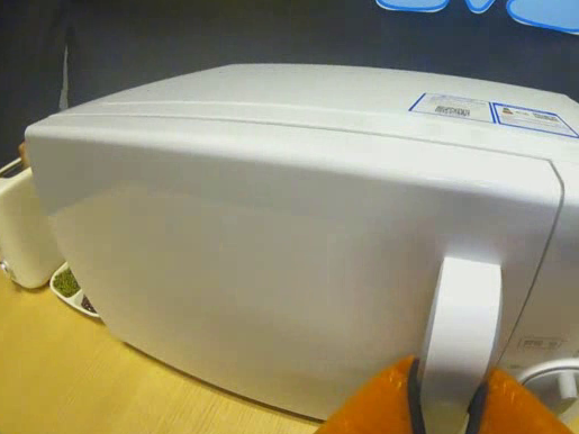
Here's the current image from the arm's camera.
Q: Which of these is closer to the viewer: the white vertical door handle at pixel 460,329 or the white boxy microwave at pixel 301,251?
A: white vertical door handle
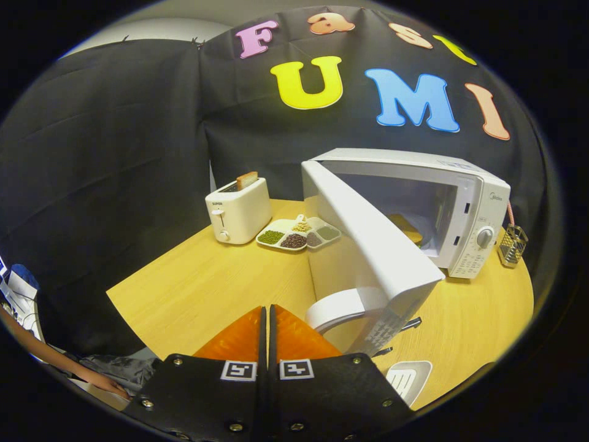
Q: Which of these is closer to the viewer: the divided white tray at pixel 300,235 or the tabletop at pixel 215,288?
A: tabletop
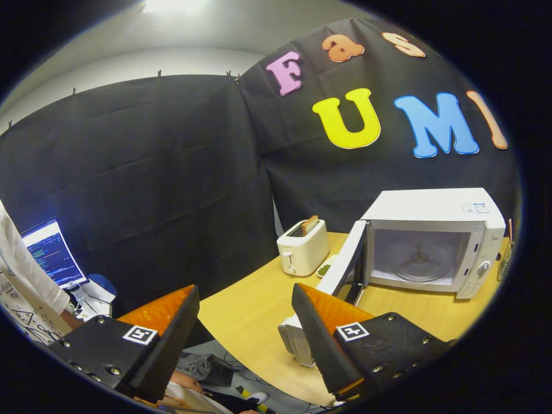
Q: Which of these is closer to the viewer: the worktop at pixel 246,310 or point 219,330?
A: point 219,330
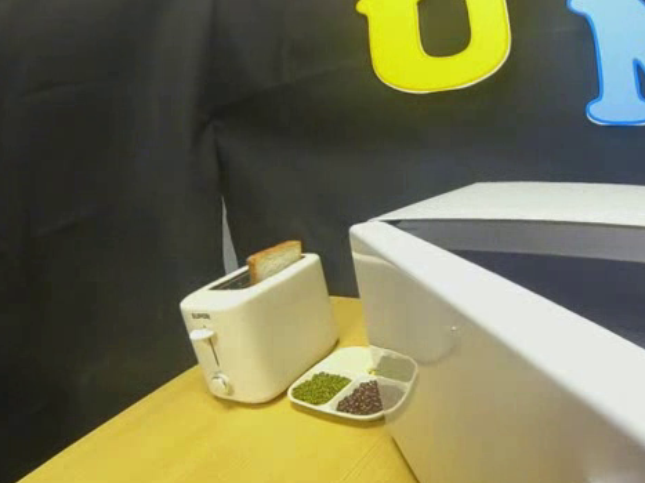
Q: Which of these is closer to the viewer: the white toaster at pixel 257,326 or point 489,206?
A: point 489,206
